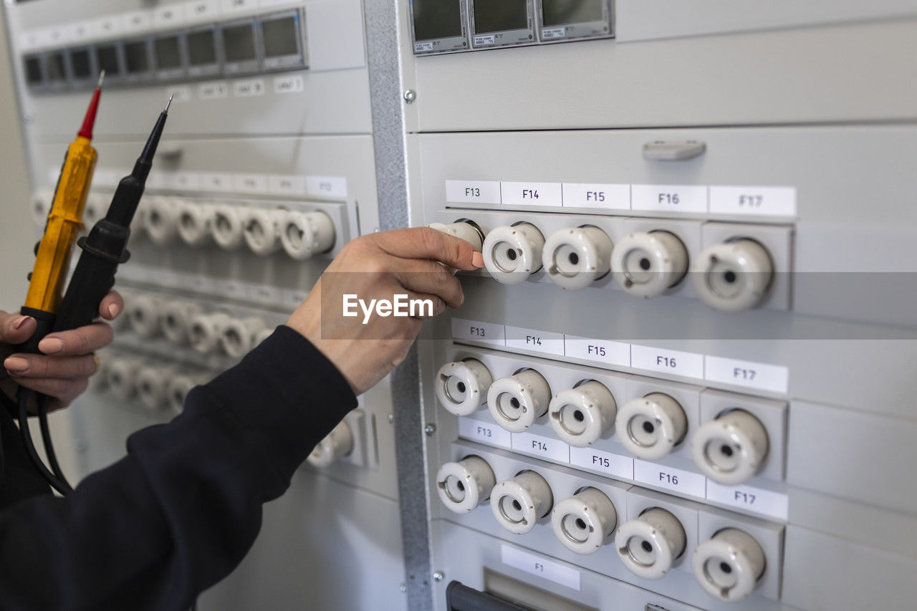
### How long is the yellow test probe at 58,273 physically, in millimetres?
266 millimetres

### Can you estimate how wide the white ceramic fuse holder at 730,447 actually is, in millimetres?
39 millimetres

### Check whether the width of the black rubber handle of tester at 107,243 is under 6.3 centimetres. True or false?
true

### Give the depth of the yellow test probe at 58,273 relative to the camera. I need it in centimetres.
72.6 centimetres

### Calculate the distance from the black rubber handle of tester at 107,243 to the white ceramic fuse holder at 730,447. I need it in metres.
0.404 metres

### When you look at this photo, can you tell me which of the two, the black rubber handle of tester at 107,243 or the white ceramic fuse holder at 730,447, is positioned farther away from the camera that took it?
the black rubber handle of tester

